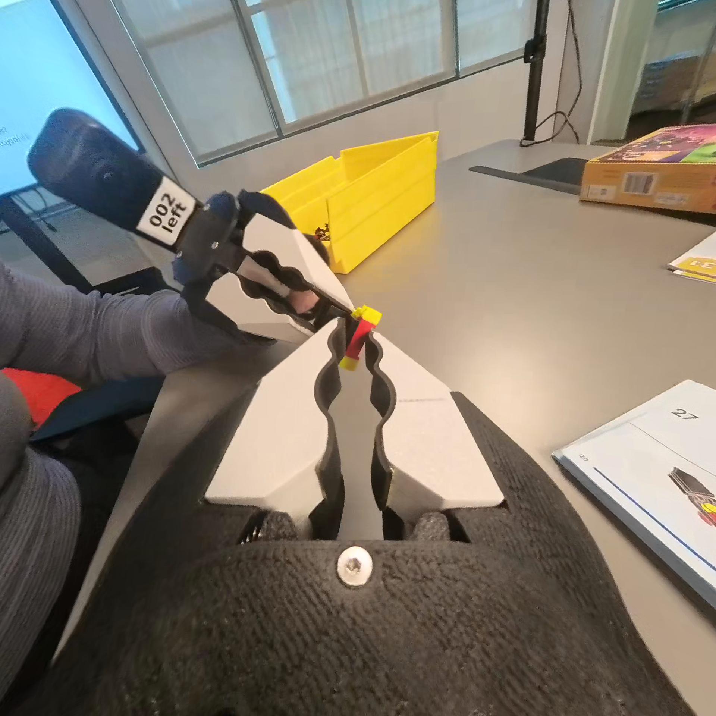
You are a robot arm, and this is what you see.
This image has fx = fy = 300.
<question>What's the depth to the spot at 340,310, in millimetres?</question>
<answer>155 millimetres</answer>
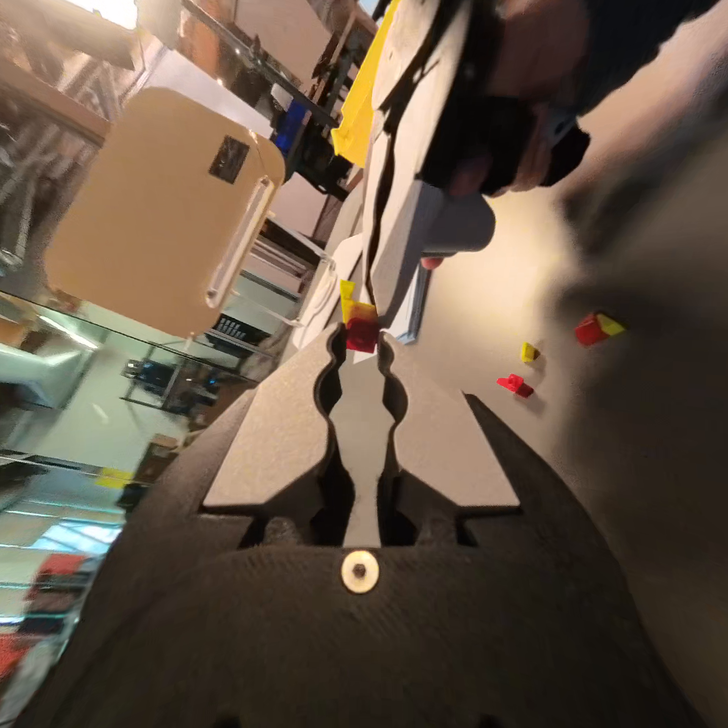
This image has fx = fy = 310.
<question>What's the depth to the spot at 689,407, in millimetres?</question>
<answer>105 millimetres</answer>
